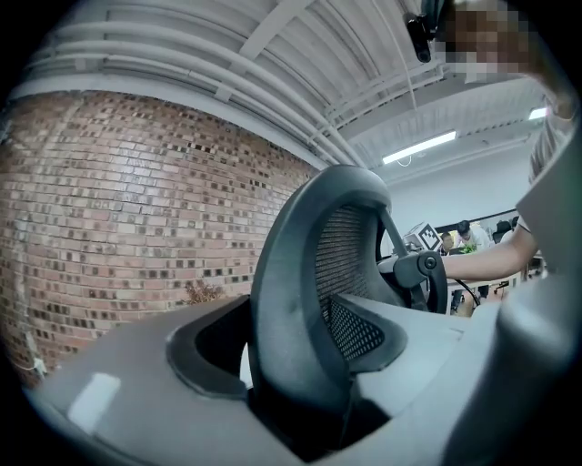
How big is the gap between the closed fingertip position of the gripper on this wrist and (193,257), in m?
0.879

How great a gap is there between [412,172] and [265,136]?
2.722 metres

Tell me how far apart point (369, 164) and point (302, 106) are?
90.62 inches

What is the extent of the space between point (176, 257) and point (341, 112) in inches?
84.72

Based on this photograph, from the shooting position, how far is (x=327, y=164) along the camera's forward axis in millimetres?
2232

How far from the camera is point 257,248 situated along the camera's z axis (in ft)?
3.496

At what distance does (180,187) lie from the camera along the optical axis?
729mm

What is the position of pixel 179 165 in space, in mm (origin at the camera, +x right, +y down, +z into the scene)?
(-762, -452, 730)

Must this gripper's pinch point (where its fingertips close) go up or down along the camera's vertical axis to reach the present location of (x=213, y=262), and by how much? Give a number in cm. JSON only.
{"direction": "down", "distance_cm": 15.0}

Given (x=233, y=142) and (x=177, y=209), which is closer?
(x=177, y=209)

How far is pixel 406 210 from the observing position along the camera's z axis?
2468mm

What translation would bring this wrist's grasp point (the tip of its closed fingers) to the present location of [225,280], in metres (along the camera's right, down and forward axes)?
(-0.455, 0.279, 0.734)

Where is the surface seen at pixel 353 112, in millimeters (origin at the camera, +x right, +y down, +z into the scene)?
(870, -1678, 1476)

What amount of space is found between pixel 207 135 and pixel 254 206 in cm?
72.7

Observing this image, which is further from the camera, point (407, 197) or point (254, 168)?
point (407, 197)

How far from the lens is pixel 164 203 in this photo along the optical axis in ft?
2.132

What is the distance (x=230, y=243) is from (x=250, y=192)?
46.0 centimetres

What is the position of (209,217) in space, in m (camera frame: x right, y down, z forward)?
(-0.552, -0.097, 0.846)

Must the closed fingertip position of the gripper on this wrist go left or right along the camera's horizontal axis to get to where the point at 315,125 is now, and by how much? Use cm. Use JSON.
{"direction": "right", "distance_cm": 28.4}

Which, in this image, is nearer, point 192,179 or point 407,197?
point 192,179

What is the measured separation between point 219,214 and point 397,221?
10.906ft

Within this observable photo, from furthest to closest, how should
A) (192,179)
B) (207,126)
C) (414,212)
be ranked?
(414,212) → (207,126) → (192,179)

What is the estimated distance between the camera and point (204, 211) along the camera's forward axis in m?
0.824

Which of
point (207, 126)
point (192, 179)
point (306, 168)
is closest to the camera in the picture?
point (192, 179)

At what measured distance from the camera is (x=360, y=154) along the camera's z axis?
239.9 centimetres

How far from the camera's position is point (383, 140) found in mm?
1973

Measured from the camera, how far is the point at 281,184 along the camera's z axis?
1381 mm
